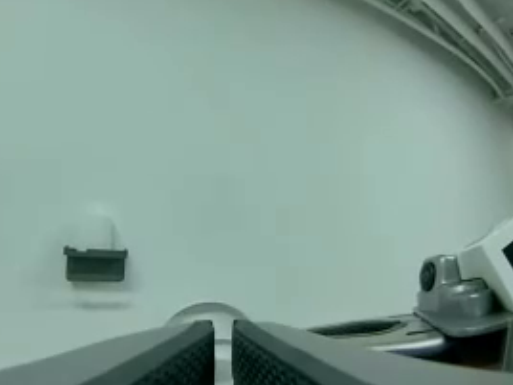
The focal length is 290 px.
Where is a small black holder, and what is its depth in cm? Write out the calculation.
Pixel: (85, 265)
Edge pixels: (68, 264), (126, 268)
Size in the image = sqrt((126 - 68)^2 + (268 - 264)^2) = 58 px
Real size ≈ 17.0 cm
Depth = focal length * real size / size in the image = 290 * 17.0 / 58 = 85.0 cm
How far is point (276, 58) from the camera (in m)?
1.202
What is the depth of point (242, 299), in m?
0.965
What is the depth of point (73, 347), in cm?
73.5
